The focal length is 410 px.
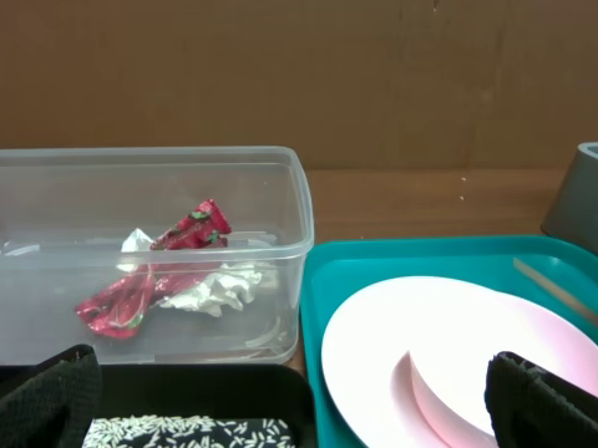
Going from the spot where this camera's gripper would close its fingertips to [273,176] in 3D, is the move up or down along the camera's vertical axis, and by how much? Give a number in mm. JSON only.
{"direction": "up", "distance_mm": 81}

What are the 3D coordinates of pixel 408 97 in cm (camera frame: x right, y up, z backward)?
(15.5, 18.0, -57.7)

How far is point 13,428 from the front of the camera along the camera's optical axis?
66mm

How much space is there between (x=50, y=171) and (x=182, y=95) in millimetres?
234

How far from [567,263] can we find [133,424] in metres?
0.42

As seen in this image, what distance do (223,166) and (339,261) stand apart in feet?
0.49

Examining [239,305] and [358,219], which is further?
[358,219]

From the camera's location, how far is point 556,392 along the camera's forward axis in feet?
0.24

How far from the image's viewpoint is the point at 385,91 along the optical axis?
57.1cm

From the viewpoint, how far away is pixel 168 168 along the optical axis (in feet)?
1.29

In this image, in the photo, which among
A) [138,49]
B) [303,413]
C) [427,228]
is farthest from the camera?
[138,49]

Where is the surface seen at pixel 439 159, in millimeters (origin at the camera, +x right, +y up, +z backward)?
(217, 99, -629)

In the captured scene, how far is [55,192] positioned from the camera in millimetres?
395

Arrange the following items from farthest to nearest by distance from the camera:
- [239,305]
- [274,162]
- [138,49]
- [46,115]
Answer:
1. [46,115]
2. [138,49]
3. [274,162]
4. [239,305]

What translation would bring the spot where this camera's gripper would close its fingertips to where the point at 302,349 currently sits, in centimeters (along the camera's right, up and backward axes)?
(0.4, -6.3, -21.7)

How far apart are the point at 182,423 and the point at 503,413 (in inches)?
8.63

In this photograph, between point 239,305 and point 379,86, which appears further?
point 379,86

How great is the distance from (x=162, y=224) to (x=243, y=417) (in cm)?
23.4

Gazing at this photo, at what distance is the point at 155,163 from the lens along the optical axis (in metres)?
0.39

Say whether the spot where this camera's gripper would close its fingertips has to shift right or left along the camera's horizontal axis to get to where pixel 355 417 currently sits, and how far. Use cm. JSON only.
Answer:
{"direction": "right", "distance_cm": 3.6}

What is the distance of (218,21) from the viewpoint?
1.701ft

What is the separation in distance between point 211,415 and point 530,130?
0.60 meters

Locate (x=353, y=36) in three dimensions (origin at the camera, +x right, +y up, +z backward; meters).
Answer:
(0.071, 0.247, -0.533)

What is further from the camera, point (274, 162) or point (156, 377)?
point (274, 162)

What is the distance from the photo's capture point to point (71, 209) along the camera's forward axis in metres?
0.41

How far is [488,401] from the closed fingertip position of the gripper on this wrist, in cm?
4.8

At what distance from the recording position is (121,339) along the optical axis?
279 mm
